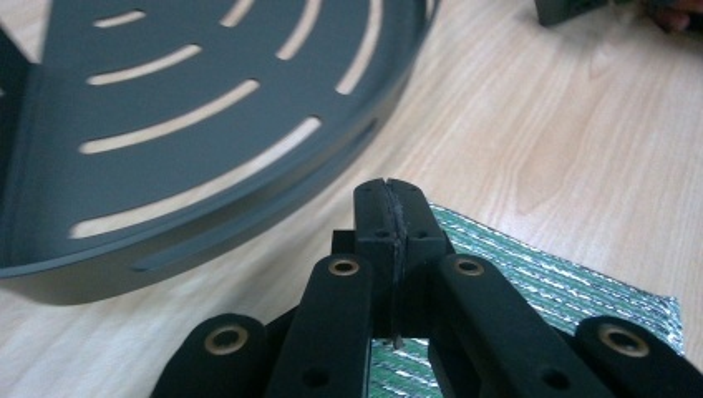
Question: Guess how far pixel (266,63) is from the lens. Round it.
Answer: ~20 cm.

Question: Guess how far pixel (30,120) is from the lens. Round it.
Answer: ~16 cm.

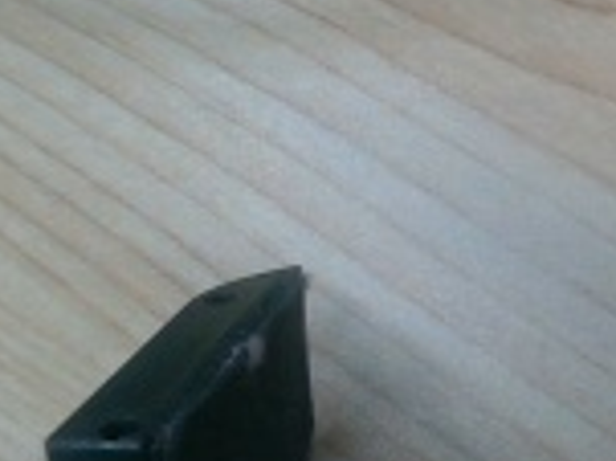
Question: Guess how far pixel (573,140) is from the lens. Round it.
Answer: ~12 cm.

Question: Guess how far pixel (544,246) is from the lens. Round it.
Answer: ~11 cm.

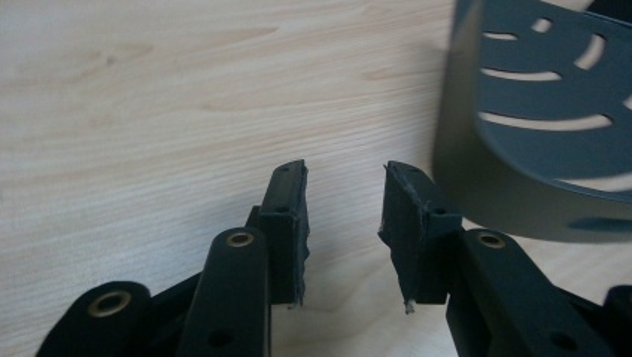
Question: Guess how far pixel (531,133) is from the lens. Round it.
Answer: ~18 cm.

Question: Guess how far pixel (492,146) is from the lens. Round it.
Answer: ~12 cm.

